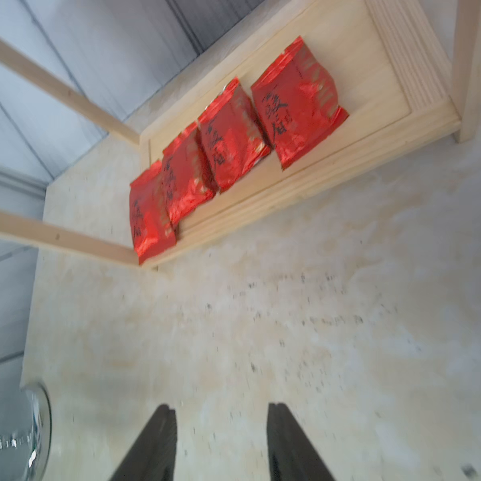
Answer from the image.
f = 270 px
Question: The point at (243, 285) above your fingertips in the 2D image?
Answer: Yes

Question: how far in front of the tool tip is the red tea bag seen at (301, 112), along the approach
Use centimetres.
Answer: About 15.6 cm

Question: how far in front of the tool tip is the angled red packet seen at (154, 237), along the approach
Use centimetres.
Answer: About 19.8 cm

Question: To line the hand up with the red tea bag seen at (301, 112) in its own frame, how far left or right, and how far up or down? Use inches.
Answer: Right 2.2 in, up 3.4 in

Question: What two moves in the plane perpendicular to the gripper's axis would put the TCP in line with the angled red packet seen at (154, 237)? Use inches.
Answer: Left 2.9 in, down 0.9 in

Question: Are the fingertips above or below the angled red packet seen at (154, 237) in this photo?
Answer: Below

